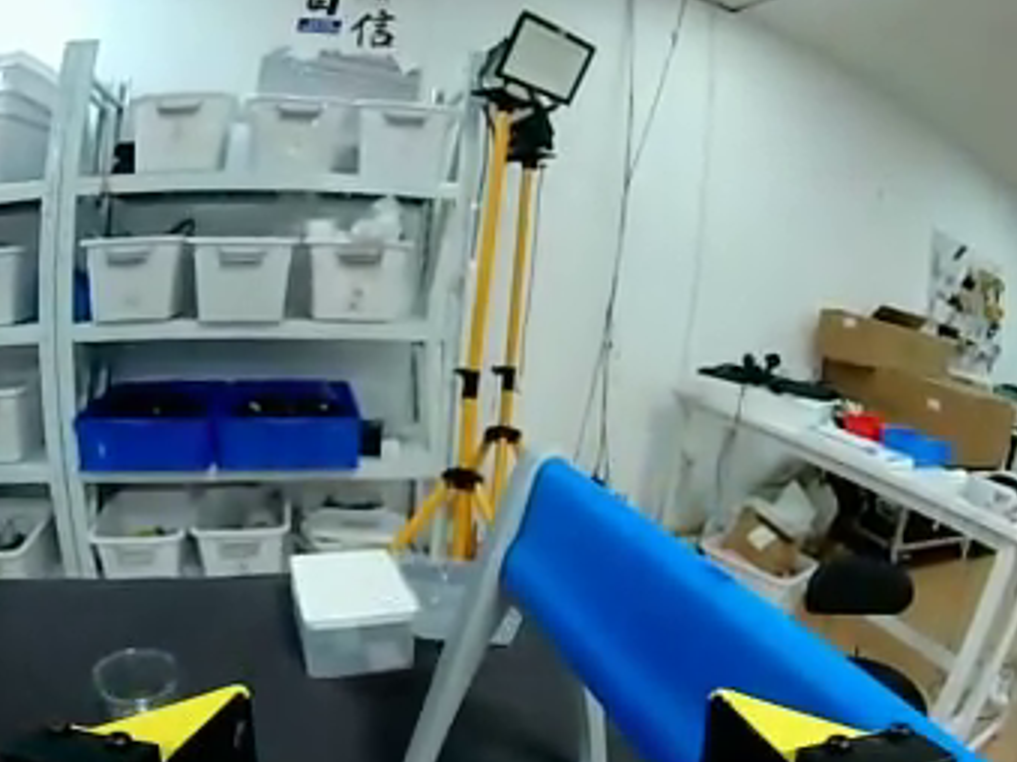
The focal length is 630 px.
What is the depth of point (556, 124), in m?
2.238
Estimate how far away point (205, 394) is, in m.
2.007
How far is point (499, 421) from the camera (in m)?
2.141
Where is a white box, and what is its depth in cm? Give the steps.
Location: (355, 601)
Opposite edges: (297, 618), (417, 608)
Apparent size = √((417 - 297)² + (618 - 608)²) = 120 px
Real size ≈ 10.6 cm
Distance from the camera = focal length · real size / apparent size = 630 · 10.6 / 120 = 55.6 cm
